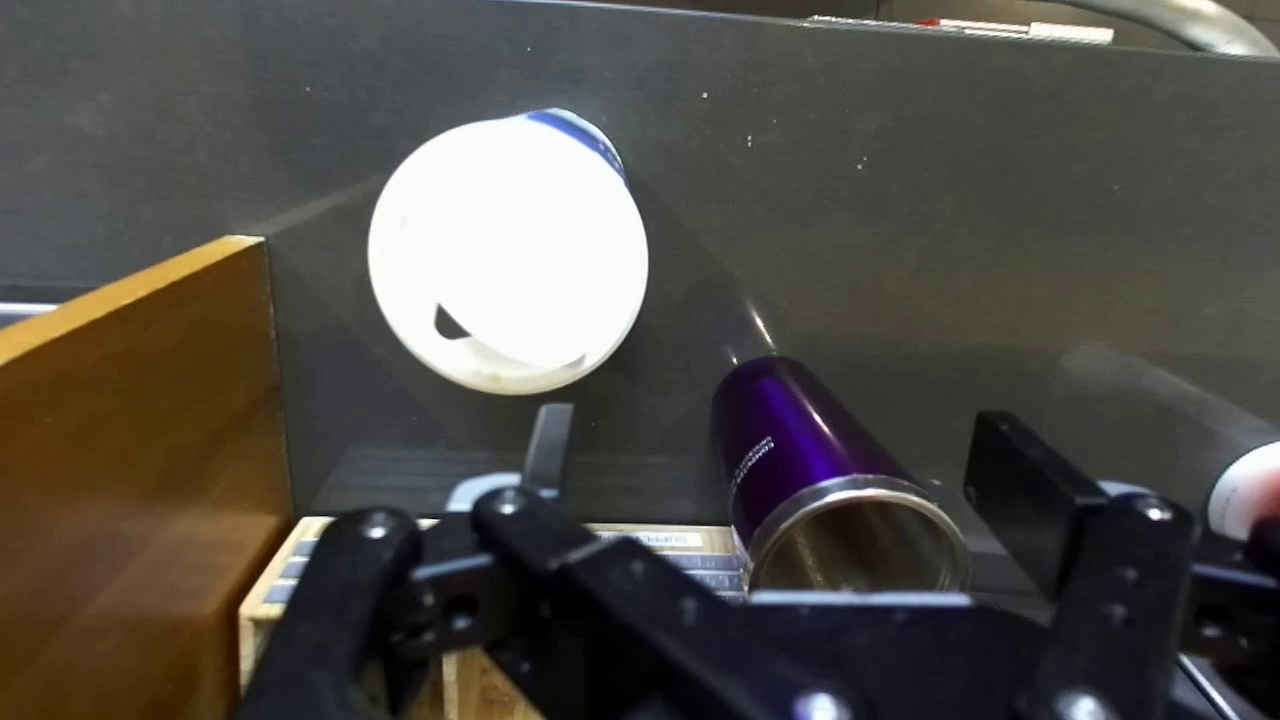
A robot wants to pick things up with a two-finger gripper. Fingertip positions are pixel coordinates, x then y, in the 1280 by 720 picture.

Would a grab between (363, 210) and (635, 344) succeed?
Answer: Yes

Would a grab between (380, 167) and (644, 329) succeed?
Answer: Yes

